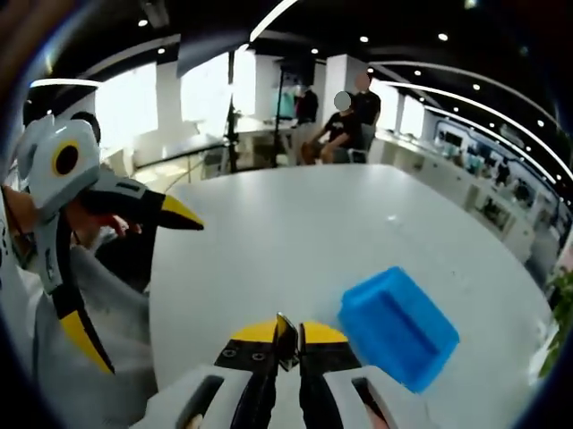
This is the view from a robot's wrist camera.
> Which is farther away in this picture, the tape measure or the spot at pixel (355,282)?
not in view
